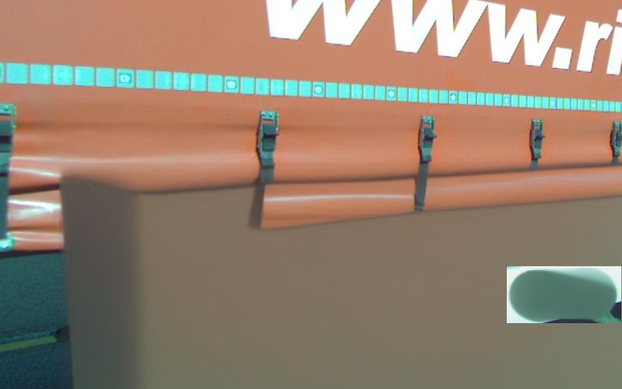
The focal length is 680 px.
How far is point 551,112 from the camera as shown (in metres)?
3.45

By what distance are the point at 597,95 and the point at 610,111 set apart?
0.45 metres

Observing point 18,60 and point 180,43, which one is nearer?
point 18,60

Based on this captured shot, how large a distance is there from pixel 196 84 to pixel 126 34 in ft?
1.56

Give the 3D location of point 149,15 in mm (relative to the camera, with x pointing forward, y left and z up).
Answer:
(2531, 568, 624)

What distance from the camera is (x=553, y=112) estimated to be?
3487mm

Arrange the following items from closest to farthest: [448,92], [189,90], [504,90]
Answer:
[189,90]
[504,90]
[448,92]

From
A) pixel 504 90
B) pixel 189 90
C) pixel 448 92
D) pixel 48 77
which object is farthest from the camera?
pixel 448 92

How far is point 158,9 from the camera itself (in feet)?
8.40

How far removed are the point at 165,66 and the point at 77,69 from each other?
0.38 metres

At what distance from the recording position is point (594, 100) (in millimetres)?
3093

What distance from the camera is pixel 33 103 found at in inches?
93.7

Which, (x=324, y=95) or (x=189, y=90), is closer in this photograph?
(x=189, y=90)

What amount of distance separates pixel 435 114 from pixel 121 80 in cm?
160

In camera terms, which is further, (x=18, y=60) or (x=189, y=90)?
(x=189, y=90)

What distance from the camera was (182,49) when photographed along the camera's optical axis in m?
2.55

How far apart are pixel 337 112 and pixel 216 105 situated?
0.54 m

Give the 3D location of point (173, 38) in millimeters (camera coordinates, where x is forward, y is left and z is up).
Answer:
(2429, 463, 522)

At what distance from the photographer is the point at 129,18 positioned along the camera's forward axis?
2.51 metres

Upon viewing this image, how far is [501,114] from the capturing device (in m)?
3.44

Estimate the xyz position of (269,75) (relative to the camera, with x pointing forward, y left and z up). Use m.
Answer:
(2.30, 0.13, 0.38)

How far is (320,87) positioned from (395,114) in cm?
81

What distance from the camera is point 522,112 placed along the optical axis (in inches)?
133
